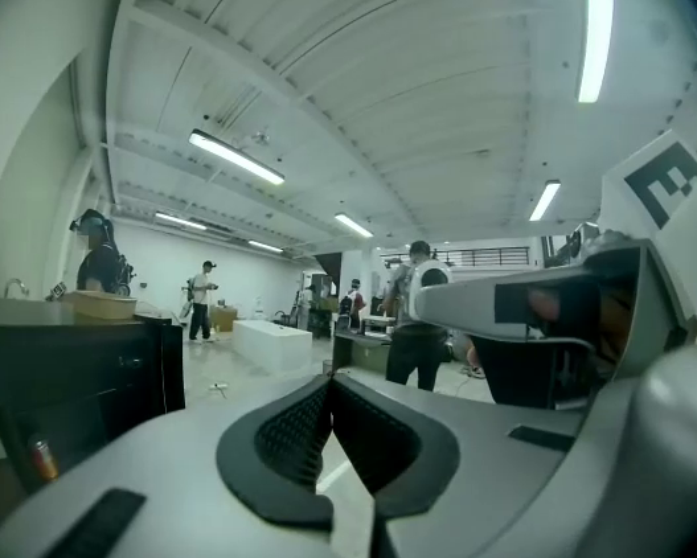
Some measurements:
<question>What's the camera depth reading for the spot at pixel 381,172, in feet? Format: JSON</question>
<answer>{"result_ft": 8.8}</answer>
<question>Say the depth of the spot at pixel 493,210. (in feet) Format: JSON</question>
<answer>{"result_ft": 11.1}</answer>
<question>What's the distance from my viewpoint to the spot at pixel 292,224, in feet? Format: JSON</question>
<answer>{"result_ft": 15.1}</answer>
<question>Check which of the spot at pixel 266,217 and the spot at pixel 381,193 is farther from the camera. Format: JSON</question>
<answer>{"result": "spot at pixel 266,217"}</answer>
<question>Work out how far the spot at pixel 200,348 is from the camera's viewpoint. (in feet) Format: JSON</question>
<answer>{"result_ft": 9.8}</answer>
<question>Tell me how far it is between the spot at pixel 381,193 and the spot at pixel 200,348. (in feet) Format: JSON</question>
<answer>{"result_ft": 13.6}</answer>
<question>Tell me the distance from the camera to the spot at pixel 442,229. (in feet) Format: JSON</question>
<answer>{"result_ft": 14.8}</answer>
